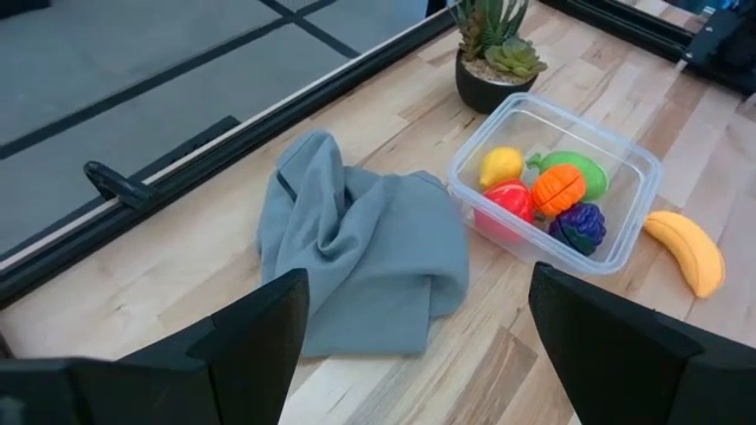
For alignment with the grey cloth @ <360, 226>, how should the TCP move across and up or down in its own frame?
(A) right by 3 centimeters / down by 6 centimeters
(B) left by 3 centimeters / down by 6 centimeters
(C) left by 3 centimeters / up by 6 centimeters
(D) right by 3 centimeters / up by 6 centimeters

(B)

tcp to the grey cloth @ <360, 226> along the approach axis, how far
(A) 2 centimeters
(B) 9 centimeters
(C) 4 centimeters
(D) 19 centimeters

(D)

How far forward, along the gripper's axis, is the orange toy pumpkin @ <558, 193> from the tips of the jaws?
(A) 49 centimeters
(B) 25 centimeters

(B)

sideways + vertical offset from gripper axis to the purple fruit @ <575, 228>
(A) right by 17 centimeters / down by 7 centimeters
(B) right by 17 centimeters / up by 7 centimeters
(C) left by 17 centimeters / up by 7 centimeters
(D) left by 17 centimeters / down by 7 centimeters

(A)

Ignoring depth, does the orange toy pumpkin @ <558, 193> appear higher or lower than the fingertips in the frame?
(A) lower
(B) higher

(B)

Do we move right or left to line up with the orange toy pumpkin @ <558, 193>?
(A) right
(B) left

(A)

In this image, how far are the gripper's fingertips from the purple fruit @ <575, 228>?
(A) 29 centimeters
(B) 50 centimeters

(A)

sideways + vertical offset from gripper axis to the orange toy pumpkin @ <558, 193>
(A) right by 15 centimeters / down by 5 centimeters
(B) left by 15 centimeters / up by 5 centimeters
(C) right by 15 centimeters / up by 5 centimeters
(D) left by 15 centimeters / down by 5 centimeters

(A)

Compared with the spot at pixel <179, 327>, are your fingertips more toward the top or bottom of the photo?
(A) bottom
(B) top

(B)

